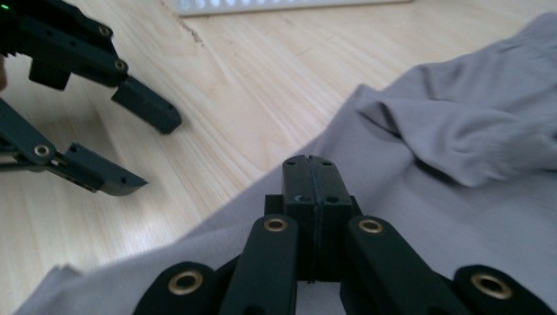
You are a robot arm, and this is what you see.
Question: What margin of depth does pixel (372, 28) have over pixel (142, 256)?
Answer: Just about 10.6 cm.

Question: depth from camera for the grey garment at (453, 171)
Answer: It's 17.4 cm away.

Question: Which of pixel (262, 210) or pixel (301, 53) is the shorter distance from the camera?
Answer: pixel (262, 210)

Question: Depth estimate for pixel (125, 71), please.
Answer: Estimated at 17.2 cm.

